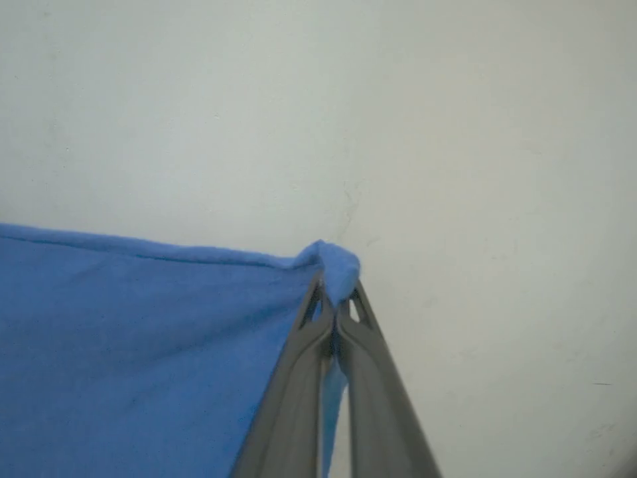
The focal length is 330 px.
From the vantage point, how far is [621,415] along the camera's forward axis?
1.614ft

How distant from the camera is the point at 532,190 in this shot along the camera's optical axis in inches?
12.66

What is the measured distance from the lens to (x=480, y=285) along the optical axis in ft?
1.174

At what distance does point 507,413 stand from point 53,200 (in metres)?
0.602

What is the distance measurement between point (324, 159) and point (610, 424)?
2.124 feet

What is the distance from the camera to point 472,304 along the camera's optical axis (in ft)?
1.204

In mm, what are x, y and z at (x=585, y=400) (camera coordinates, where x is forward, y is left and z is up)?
(464, -405, -247)

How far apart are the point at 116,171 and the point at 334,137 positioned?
0.607ft

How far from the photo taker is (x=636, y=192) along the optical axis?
33.2 centimetres

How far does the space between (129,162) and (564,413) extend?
0.657m

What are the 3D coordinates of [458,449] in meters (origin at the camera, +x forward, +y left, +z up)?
(0.483, -0.212, -0.321)

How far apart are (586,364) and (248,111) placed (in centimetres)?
54.0

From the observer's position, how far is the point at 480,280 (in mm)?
356

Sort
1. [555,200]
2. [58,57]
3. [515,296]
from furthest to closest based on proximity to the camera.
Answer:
[515,296], [555,200], [58,57]

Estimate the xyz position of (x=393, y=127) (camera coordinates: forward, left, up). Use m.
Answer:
(0.289, -0.067, 0.100)

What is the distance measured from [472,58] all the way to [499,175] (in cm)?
11.1

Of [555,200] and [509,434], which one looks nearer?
[555,200]

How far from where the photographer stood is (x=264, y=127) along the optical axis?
0.914ft

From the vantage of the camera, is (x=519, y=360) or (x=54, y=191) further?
(x=519, y=360)

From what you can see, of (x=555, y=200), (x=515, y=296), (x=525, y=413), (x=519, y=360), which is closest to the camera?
(x=555, y=200)

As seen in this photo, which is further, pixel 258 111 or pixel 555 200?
pixel 555 200

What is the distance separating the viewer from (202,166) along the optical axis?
28.3 centimetres

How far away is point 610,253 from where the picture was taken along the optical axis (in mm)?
361
